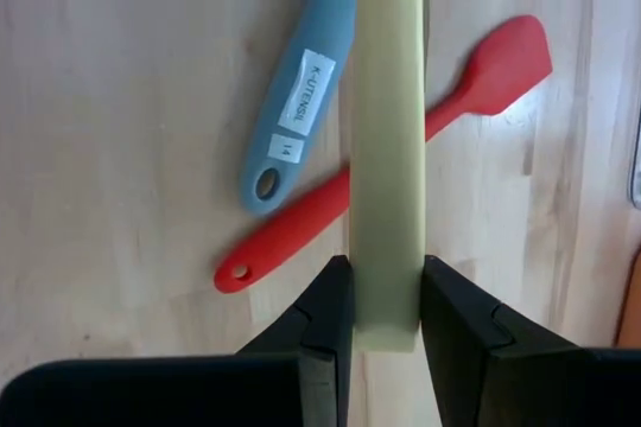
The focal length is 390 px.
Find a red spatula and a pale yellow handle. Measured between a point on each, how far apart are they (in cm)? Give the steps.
Red spatula: pixel (508, 65), depth ~ 19.6 cm
Pale yellow handle: pixel (387, 218), depth ~ 9.4 cm
Difference in the image plane ~ 10.4 cm
Depth difference = 19.6 - 9.4 = 10.2 cm
Distance = sqrt(difference in the image plane**2 + depth difference**2) = sqrt(10.4**2 + 10.2**2) = 14.6 cm
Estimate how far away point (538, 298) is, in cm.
26.6
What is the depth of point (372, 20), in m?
0.09
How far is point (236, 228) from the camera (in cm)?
14.7
